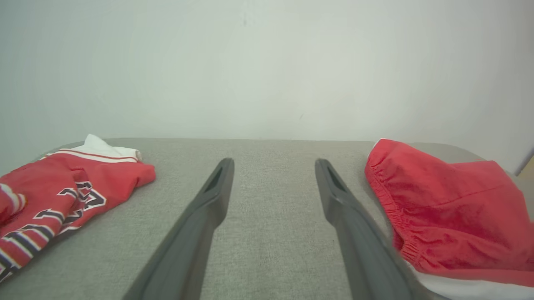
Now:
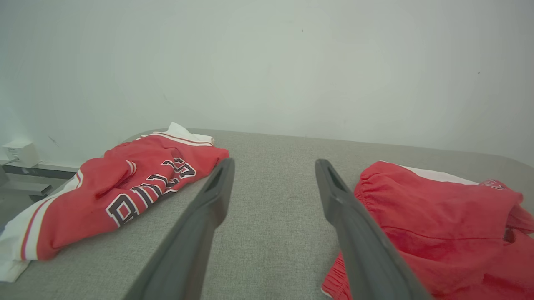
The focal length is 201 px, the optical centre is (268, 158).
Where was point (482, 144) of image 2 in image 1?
[425, 133]
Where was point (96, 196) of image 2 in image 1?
out of view
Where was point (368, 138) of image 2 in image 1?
[322, 134]
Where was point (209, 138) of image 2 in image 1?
[133, 151]
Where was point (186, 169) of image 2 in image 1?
[91, 197]
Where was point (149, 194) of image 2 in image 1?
[32, 239]
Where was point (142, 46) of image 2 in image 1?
[55, 43]
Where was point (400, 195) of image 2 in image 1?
hidden
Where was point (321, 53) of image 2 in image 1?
[266, 48]
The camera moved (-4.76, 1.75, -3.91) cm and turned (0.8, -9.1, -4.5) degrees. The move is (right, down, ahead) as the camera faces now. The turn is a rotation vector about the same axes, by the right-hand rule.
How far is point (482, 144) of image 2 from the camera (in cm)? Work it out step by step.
Same point in image 1: (425, 133)
Lens distortion: too large to triangulate
Estimated depth ≈ 68.5 cm
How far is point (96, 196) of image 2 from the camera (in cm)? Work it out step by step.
Same point in image 1: out of view, so can't triangulate
Estimated depth ≈ 21.0 cm
